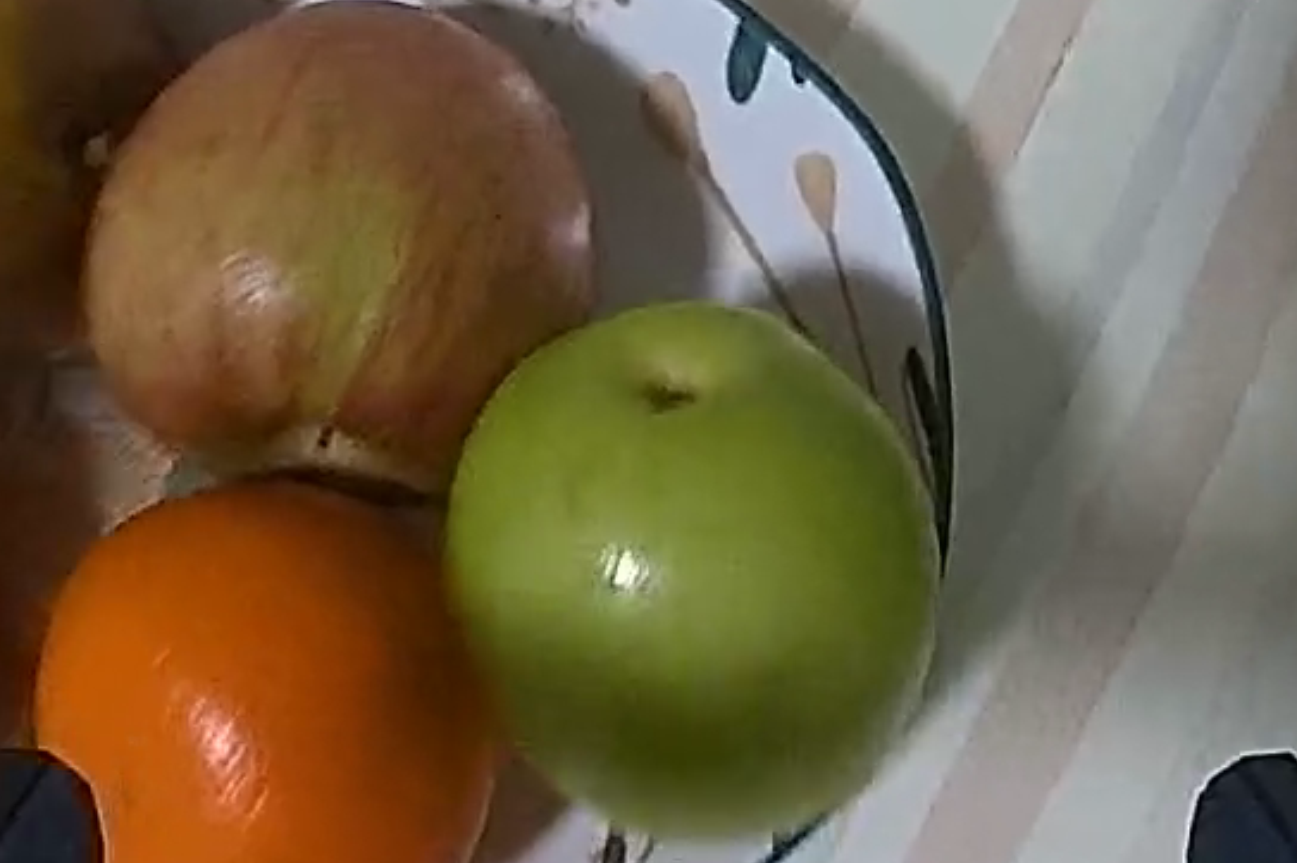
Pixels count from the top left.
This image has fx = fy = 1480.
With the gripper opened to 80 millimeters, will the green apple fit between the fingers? Yes.
